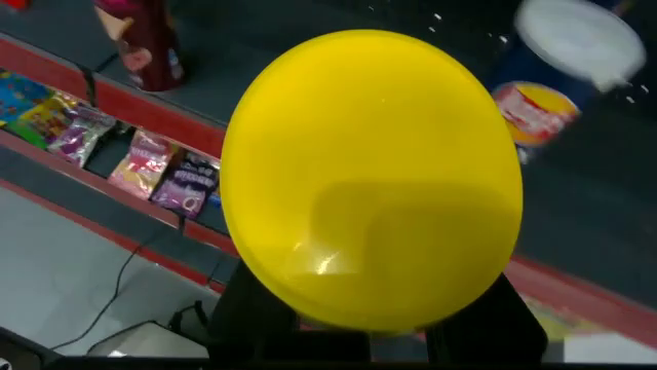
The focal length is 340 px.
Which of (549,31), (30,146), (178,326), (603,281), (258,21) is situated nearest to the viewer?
(549,31)

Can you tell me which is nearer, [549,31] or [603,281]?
[549,31]

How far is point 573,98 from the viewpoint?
201 mm

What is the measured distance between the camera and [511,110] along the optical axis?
230 mm

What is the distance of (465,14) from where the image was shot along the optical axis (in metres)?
0.475

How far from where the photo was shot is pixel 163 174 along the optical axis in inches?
31.08

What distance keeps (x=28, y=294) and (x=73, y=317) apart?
177 millimetres

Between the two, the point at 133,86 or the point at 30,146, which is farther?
the point at 30,146

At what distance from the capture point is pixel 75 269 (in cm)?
112.9

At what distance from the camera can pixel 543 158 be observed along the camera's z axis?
0.412 metres

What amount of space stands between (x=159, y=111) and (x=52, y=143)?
0.616 m

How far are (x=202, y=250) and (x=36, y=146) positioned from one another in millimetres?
533

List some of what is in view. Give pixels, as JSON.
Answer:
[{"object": "yellow lid", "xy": [372, 180]}]

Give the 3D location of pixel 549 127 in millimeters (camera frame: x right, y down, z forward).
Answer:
(149, -39, 226)

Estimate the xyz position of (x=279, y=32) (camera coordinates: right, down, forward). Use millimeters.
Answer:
(-71, -220, 480)

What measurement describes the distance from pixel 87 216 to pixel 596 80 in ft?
4.475

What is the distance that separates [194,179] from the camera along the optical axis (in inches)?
30.87

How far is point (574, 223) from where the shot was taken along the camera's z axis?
373mm
